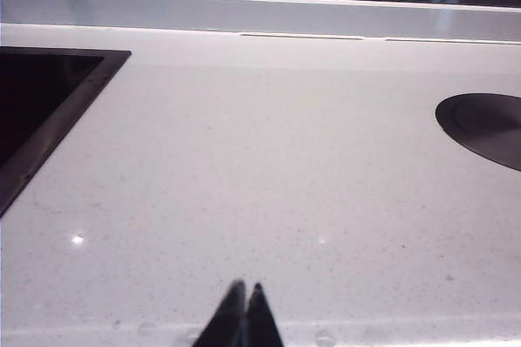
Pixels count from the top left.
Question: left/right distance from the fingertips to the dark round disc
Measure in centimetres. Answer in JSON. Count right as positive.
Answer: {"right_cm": 22.2}

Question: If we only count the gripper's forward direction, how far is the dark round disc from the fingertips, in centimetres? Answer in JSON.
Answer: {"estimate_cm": 27.3}

